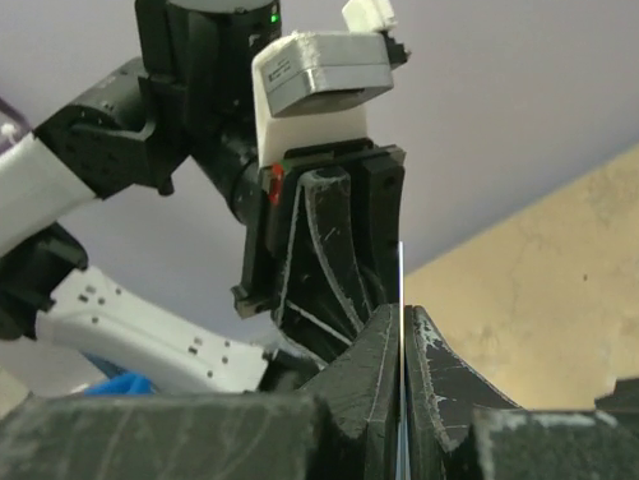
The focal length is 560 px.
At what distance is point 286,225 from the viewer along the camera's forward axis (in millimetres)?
259

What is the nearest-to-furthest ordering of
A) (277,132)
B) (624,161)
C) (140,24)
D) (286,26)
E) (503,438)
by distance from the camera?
1. (503,438)
2. (277,132)
3. (140,24)
4. (286,26)
5. (624,161)

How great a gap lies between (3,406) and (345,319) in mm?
1128

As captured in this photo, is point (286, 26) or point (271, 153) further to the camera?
point (286, 26)

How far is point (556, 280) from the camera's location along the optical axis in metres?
0.634

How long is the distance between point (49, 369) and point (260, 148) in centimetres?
77.0

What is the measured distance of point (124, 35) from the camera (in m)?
0.652

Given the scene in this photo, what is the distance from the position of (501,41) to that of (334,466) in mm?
751

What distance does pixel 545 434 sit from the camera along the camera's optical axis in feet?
0.101

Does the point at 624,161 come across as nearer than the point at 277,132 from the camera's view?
No

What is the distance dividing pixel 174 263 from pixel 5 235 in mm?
362

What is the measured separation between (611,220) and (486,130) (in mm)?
211

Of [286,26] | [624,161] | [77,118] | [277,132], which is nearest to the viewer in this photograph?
[277,132]

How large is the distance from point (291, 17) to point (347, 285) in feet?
1.614

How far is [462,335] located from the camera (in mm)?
655

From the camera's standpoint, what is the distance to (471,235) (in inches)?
32.67

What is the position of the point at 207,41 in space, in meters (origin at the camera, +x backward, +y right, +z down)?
(-0.274, -0.052, -0.095)

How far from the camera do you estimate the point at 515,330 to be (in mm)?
613

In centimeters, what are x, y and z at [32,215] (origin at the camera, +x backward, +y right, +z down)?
(-42.0, -19.7, -1.8)

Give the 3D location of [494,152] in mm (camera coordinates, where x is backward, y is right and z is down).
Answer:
(-771, 253, -127)

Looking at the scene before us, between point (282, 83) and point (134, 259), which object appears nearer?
point (282, 83)

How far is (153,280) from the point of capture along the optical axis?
81.1 cm

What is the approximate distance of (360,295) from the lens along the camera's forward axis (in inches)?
10.28
